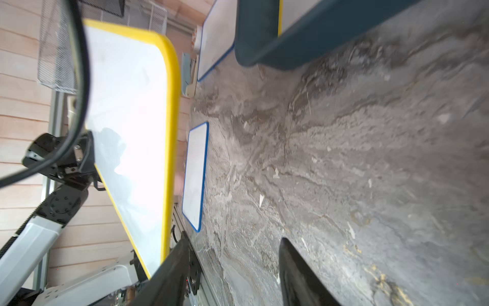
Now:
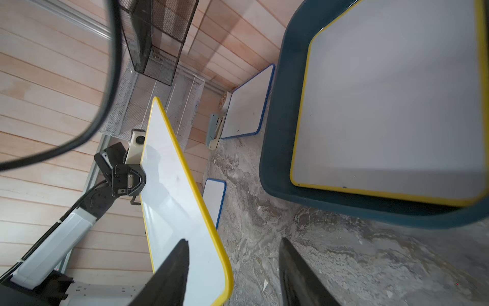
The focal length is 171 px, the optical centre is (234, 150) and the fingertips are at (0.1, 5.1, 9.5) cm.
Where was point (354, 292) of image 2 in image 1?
[382, 147]
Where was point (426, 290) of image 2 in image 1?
out of view
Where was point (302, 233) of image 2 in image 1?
[300, 119]
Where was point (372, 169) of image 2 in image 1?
out of view
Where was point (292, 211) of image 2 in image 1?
[285, 102]
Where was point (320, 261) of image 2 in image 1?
[327, 136]
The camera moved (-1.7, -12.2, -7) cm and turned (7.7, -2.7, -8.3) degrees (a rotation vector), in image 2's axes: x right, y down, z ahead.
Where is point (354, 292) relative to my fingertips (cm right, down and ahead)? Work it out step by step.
In image 1: (382, 147)
Lens distortion: small, but non-square pixels can throw off triangulation
Depth by eye ≈ 20.0 cm
Right of the camera ≈ 14.1 cm
Down from the camera ≈ 15.5 cm
Offset = (right, down, depth) - fingertips = (14.1, 15.5, 20.0) - (0.1, 5.1, 9.5) = (14.0, 10.4, 10.5) cm
Between the fingers? no
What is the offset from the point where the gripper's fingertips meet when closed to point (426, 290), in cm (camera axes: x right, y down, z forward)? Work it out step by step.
In image 1: out of view, so can't triangulate
Depth by eye ≈ 15.6 cm
Right of the camera ≈ 17.5 cm
Down from the camera ≈ 11.8 cm
Offset = (right, down, depth) - fingertips = (17.5, 11.8, 15.6) - (0.1, 5.1, 9.5) = (17.4, 6.7, 6.1) cm
Between the fingers? no
